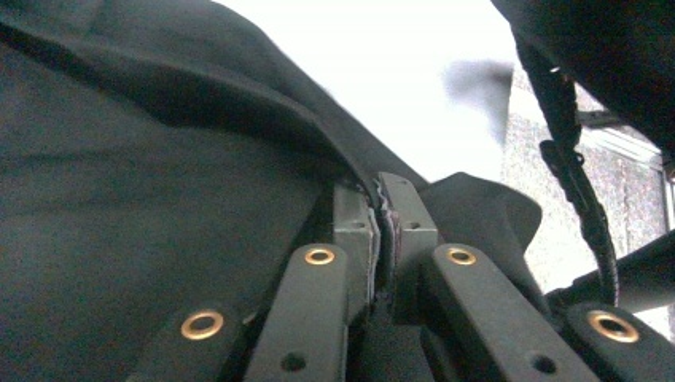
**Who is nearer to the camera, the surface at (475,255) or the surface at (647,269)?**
The surface at (475,255).

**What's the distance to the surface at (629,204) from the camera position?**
0.960 m.

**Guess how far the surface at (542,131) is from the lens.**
0.971 m.

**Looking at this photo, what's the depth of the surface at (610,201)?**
0.948 m.

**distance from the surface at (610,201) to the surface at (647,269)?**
0.870 m.

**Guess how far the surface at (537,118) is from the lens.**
0.982 m.

